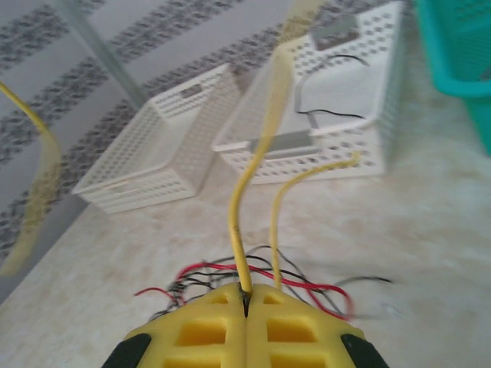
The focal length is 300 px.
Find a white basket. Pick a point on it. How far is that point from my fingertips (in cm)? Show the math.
Where the fingertips would meet: pixel (247, 301), depth: about 9.3 cm
White basket: pixel (161, 141), depth: about 74.8 cm
Forward = object depth - fingertip depth = 74.8 - 9.3 = 65.5 cm
Right of the fingertips: about -20.9 cm
Down from the fingertips: about -14.9 cm
Straight-line distance = sqrt(forward^2 + right^2 + down^2) = sqrt(65.5^2 + (-20.9)^2 + (-14.9)^2) = 70.3 cm
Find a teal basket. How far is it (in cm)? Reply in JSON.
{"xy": [456, 26], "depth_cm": 43.1}
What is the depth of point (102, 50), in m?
0.792
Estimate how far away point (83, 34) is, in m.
0.762
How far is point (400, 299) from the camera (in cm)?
23.5
